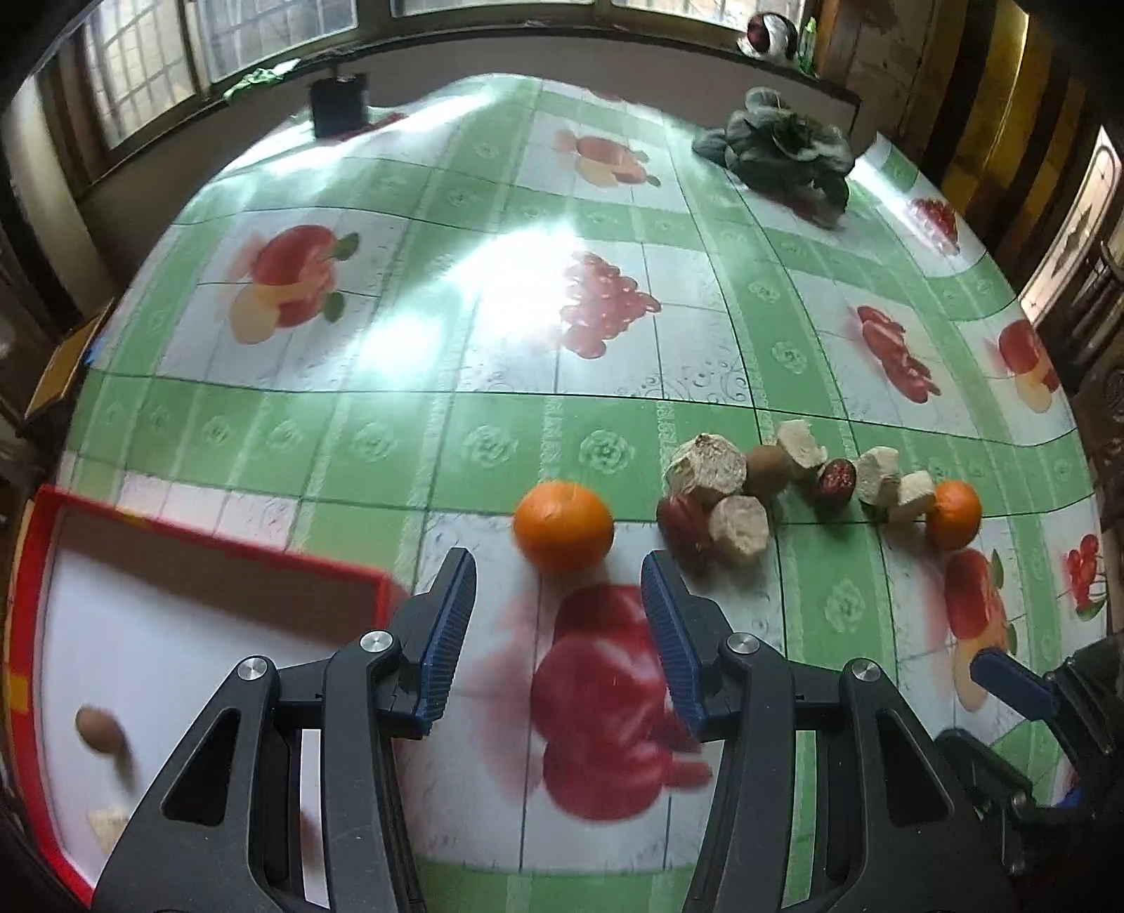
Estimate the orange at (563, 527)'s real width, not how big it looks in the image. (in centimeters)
3.3cm
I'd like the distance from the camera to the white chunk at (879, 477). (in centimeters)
15.2cm
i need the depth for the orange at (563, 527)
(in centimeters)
13.6cm
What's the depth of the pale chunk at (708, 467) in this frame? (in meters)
0.157m
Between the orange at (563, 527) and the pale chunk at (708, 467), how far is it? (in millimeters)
62mm
